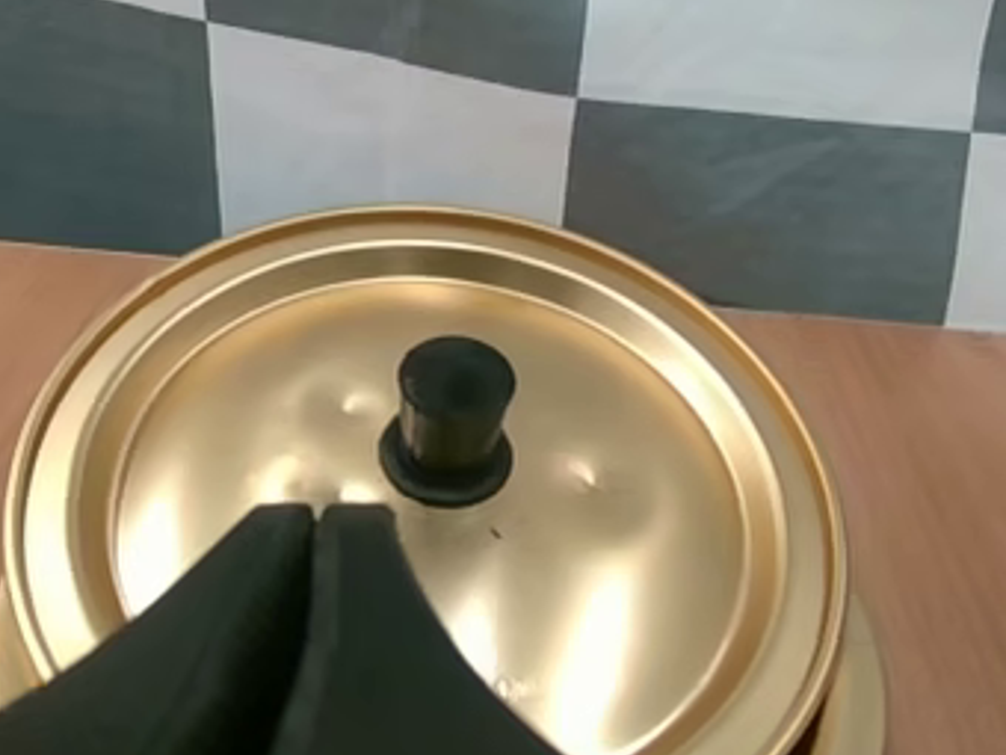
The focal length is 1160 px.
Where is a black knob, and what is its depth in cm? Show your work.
Pixel: (442, 451)
Edges: (444, 505), (451, 336)
Size in the image = √((451 − 444)² + (505 − 336)²) = 169 px
Physical size ≈ 3.3 cm
Distance from the camera = focal length × physical size / size in the image = 1160 × 3.3 / 169 = 22.7 cm
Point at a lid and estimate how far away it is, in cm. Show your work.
Pixel: (599, 475)
Edges: (42, 395), (845, 575)
Size in the image = √((845 − 42)² + (575 − 395)²) = 823 px
Physical size ≈ 16.5 cm
Distance from the camera = focal length × physical size / size in the image = 1160 × 16.5 / 823 = 23.3 cm
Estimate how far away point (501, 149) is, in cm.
45.7
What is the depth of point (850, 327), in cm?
45.6
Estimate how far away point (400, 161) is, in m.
0.474
